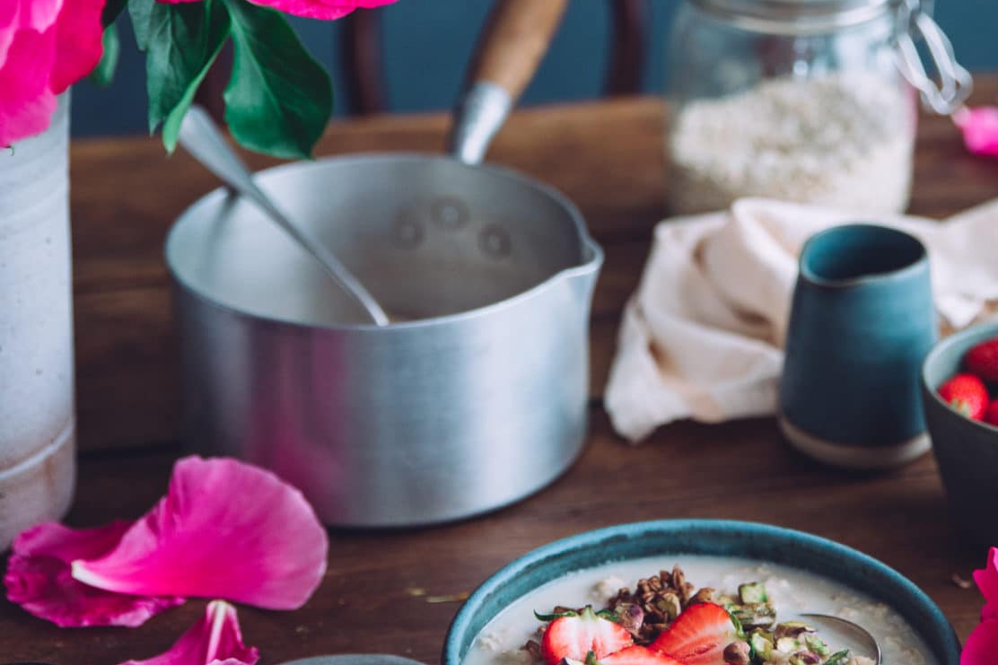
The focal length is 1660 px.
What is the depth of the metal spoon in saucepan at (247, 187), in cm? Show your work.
Endpoints: (182, 118), (389, 325)
True size ≈ 15.6 cm
Apparent size = √((389 - 182)² + (325 - 118)²) = 293 px
Distance = focal length · true size / apparent size = 1660 · 15.6 / 293 = 88.4 cm
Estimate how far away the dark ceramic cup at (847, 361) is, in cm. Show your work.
Endpoints: (870, 223), (853, 469)
True size ≈ 13.1 cm
Apparent size = √((870 - 853)² + (469 - 223)²) = 247 px
Distance = focal length · true size / apparent size = 1660 · 13.1 / 247 = 88.0 cm
